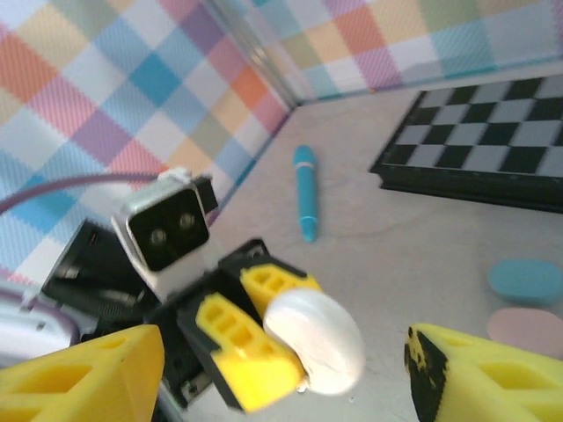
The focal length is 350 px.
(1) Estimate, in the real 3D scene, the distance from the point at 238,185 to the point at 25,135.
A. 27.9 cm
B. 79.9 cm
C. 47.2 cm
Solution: C.
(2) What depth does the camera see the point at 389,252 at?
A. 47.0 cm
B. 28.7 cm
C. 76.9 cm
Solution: A.
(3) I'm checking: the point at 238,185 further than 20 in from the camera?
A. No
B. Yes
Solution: B.
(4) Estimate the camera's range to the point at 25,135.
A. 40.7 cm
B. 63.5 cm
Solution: B.
